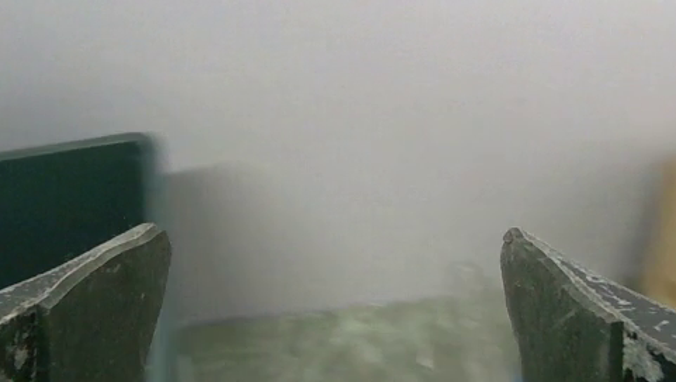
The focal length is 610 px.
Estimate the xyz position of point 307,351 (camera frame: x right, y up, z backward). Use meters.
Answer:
(-0.036, -0.190, -0.731)

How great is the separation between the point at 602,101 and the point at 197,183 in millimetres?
427

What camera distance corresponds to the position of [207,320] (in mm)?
768

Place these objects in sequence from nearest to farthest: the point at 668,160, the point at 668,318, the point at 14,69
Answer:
1. the point at 668,318
2. the point at 14,69
3. the point at 668,160

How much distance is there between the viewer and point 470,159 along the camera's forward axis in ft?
2.126

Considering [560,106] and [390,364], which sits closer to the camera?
[560,106]

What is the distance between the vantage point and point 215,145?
1.981ft

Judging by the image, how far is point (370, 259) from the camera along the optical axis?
0.732 m

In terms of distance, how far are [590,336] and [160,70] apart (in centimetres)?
51.1

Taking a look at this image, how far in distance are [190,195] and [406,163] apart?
23.0 centimetres

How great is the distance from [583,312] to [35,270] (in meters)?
0.532

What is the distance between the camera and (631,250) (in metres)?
0.775

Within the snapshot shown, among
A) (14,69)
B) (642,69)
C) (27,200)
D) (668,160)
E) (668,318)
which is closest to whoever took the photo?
(668,318)

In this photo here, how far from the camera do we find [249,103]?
576 mm

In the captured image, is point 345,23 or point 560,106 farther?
point 560,106

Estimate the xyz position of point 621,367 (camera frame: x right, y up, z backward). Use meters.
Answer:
(0.038, -0.023, -0.080)

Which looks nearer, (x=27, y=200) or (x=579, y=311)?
(x=579, y=311)

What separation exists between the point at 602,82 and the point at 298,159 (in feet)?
1.044

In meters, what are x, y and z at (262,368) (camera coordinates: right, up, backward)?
(-0.088, -0.206, -0.716)

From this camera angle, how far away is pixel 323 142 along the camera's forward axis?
614 millimetres

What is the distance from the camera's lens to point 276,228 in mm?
684

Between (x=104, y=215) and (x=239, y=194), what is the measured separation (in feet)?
0.533

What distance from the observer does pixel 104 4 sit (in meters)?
0.501
